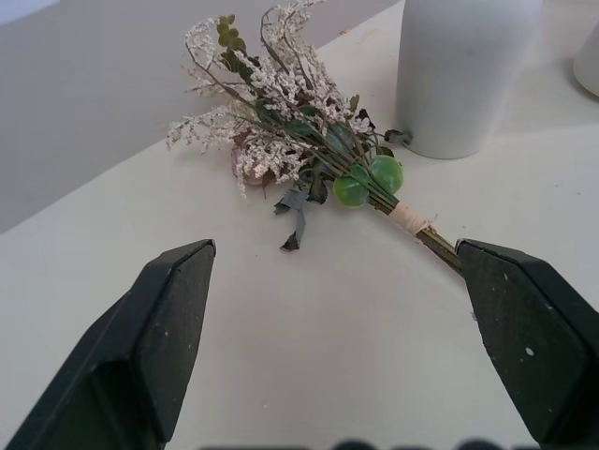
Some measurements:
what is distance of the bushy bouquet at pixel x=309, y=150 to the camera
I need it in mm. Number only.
246

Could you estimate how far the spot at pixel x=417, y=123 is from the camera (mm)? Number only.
265

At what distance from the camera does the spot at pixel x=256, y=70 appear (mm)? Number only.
253

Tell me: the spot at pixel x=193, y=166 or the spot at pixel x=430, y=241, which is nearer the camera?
spot at pixel x=430, y=241

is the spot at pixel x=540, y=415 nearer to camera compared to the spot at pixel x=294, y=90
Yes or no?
yes

